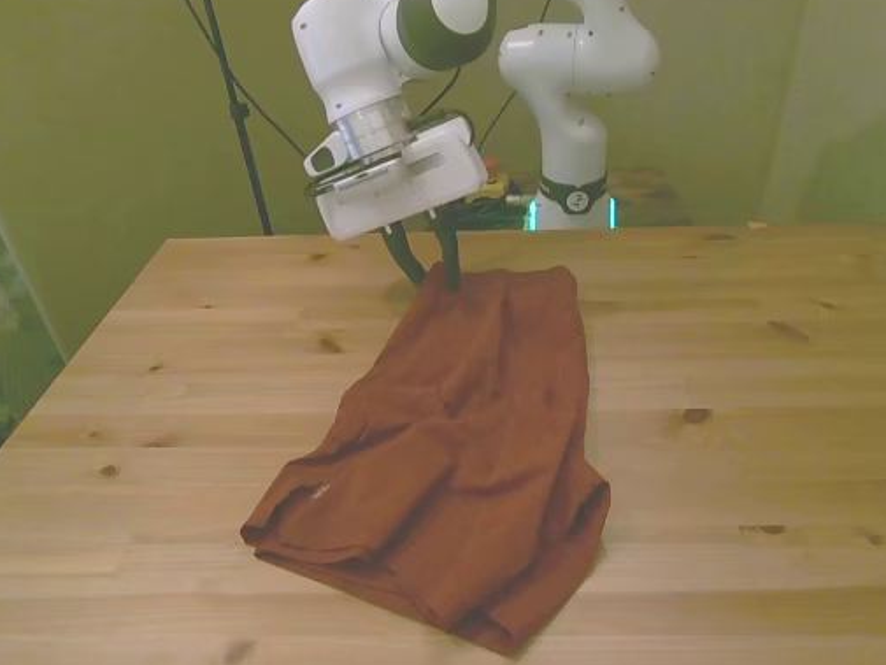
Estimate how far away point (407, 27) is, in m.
0.667
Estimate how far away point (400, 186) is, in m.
0.761
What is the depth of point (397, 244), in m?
0.796
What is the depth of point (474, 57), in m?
0.695
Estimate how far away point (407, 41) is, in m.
0.678
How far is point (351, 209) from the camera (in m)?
0.789
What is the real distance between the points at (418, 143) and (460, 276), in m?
0.163
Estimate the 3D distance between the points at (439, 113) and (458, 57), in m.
0.068
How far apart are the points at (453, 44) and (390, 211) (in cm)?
19.9
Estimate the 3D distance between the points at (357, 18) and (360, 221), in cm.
21.9
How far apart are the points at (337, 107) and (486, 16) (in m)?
0.180
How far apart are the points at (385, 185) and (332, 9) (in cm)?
18.7
